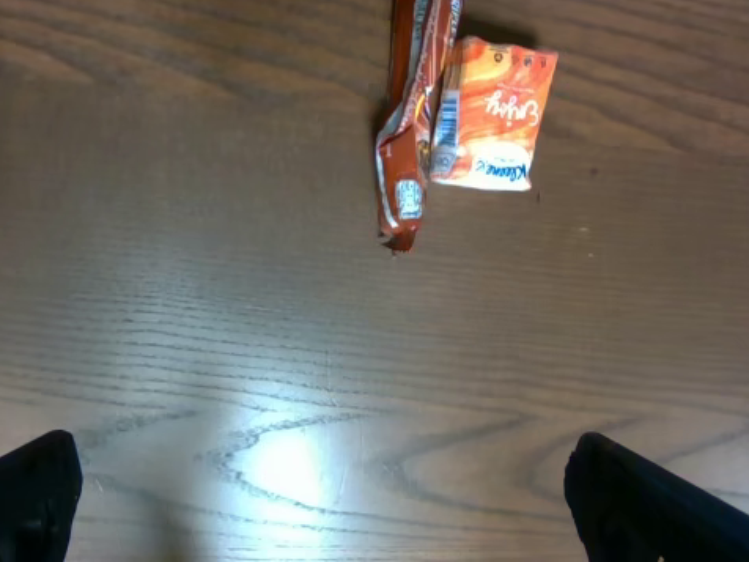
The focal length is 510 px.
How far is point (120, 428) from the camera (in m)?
0.305
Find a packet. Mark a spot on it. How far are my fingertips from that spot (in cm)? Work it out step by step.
Where the fingertips would meet: pixel (317, 460), depth ≈ 9.5 cm
Packet: pixel (498, 81), depth ≈ 25.7 cm
Ahead = object depth - fingertip depth = 25.7 - 9.5 = 16.2 cm
Right of the fingertips ≈ 8.9 cm
Down from the fingertips ≈ -13.4 cm
Straight-line distance = √(ahead² + right² + down²) = √(16.2² + 8.9² + (-13.4)²) = 22.8 cm
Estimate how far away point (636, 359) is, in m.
0.343
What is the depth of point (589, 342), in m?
0.335
